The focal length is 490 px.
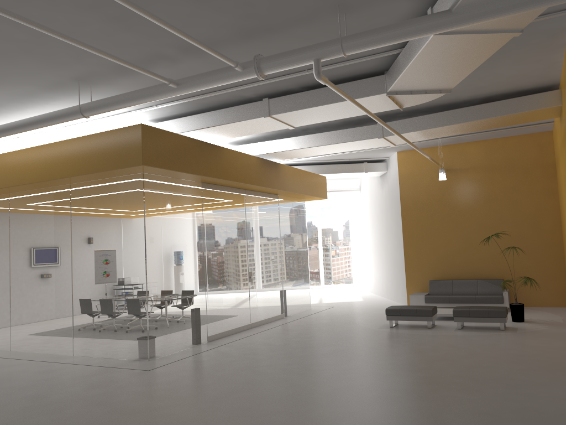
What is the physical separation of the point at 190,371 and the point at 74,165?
4.17 meters

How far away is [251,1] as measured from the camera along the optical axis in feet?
17.5

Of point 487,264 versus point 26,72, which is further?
point 487,264

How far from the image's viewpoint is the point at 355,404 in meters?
5.57

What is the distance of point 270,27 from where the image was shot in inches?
235

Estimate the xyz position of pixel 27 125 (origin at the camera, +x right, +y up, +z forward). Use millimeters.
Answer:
(-4158, 1407, 7973)

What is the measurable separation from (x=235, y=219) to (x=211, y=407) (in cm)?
592

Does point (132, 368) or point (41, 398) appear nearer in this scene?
point (41, 398)

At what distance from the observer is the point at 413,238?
14.1 m

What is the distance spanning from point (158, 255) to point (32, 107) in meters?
3.39

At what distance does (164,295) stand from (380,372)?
13.5 ft

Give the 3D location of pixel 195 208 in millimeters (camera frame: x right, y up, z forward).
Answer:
(-1773, 84, 9984)

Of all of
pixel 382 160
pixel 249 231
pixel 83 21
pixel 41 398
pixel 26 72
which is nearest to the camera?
pixel 83 21

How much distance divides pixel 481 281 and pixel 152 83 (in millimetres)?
9703

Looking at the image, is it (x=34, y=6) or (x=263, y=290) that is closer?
(x=34, y=6)

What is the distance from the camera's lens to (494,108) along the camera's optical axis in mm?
9192

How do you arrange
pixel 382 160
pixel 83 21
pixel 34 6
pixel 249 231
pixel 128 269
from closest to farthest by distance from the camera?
pixel 34 6 < pixel 83 21 < pixel 128 269 < pixel 249 231 < pixel 382 160

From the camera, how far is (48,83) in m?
7.47

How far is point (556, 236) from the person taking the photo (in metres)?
12.5

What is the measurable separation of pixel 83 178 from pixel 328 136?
5.08 metres

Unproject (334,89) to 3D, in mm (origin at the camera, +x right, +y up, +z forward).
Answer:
(640, 1539, 6133)

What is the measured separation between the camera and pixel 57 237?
9.65 meters

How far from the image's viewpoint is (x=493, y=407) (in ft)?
17.2
